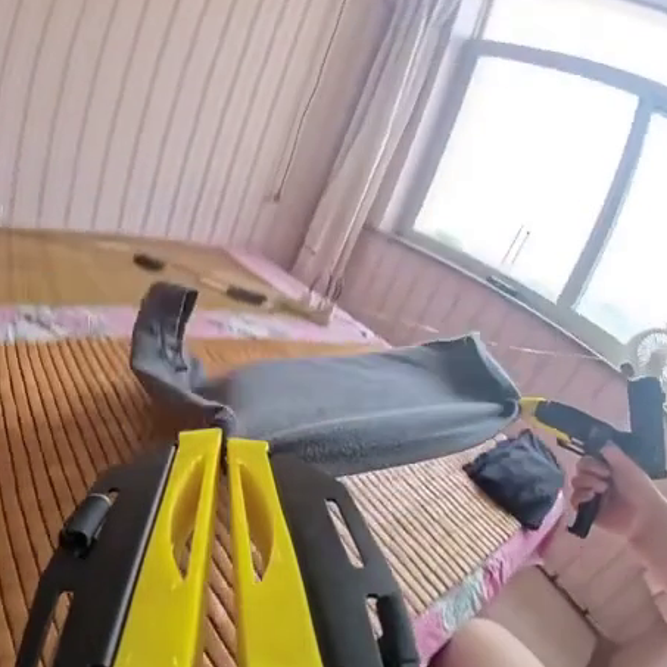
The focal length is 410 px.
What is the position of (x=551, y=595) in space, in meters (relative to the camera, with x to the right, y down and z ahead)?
(1.146, 1.171, 1.651)

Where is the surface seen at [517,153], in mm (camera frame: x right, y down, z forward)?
(1062, -1034, 2215)

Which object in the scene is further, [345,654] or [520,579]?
[520,579]

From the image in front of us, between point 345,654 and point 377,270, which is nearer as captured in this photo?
point 345,654

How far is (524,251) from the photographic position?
7.127 ft

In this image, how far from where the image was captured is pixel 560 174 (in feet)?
6.730

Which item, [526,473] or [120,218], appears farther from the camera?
[120,218]

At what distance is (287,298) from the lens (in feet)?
5.625

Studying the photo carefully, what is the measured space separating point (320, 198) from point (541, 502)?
2.211 metres

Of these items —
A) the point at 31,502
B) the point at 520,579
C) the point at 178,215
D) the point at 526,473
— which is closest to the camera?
the point at 31,502

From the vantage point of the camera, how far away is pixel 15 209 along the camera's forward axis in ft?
4.897

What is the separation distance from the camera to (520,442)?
1.114 metres

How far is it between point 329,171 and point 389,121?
0.523 m

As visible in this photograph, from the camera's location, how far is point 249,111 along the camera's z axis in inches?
83.38

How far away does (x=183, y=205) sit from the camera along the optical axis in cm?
210.3

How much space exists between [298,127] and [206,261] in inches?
42.28

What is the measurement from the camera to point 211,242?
7.577 feet

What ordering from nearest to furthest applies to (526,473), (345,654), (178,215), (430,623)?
(345,654) < (430,623) < (526,473) < (178,215)

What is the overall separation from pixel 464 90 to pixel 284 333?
2036 mm

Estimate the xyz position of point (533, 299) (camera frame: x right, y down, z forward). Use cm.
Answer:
(102.9, -20.6, 207.1)

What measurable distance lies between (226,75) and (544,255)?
1834 millimetres

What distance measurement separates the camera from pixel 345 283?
103.60 inches

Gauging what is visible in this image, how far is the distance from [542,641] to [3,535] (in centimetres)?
195.6
